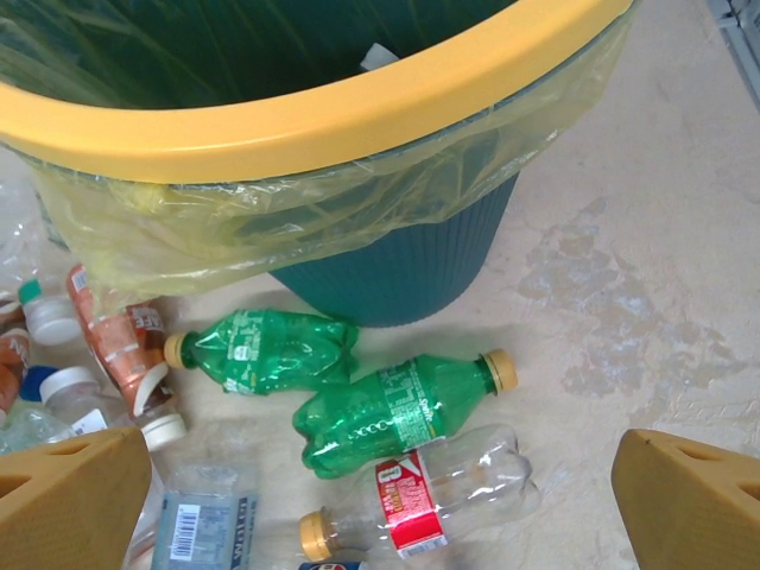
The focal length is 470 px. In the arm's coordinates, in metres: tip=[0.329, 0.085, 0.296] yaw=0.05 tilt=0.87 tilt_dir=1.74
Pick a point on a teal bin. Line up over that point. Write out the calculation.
Teal bin: pixel (393, 267)
Going straight down, the gripper lands at: (430, 468)
Offset right in the image ≈ -0.012 m
Offset up in the image ≈ 0.100 m
Image right, in the arm's axes = (cos(yaw), sin(yaw)) = (cos(0.05), sin(0.05)) = (0.999, 0.050)
Image up, in the arm's axes = (-sin(yaw), cos(yaw)) = (-0.050, 0.999)
Move = offset right · image right + offset up · image up = -0.012 · (0.999, 0.050) + 0.100 · (-0.050, 0.999) = (-0.017, 0.099) m
Goal = tip + move = (0.329, 0.085) + (-0.017, 0.099) = (0.312, 0.184) m
Length of the move = √((-0.017)² + 0.099²) = 0.100 m
Lined up already (within 0.02 m)? 0.100 ≥ 0.02, so no
